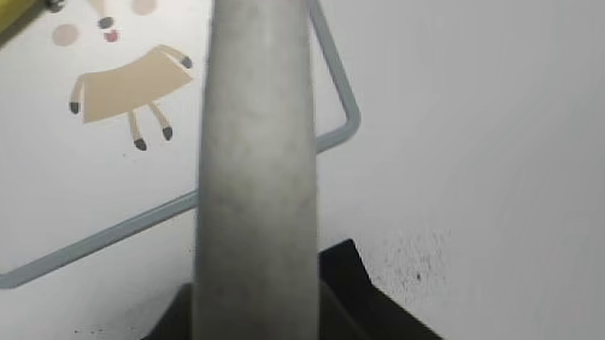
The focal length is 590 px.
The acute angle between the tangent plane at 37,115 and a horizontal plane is 0°.
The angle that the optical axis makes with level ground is 80°.
